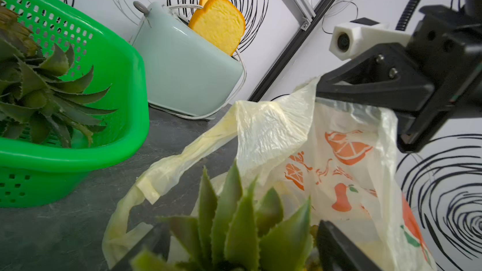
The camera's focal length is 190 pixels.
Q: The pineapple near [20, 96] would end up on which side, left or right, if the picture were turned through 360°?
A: left
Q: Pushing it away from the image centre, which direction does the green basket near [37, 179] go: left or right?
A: left
